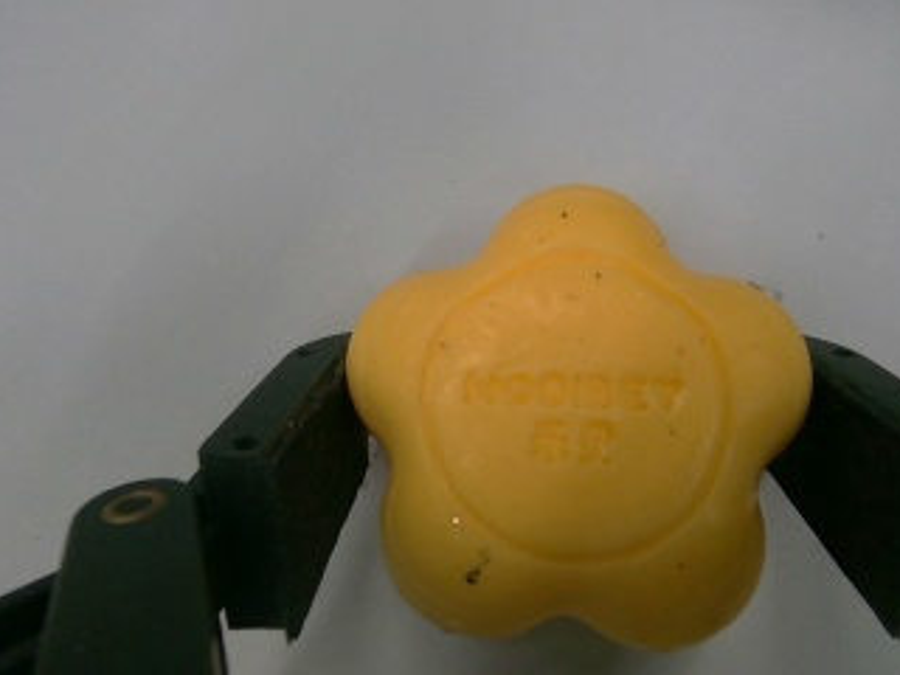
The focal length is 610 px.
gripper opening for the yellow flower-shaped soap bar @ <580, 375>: 5.3 centimeters
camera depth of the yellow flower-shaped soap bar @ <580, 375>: 6.6 centimeters
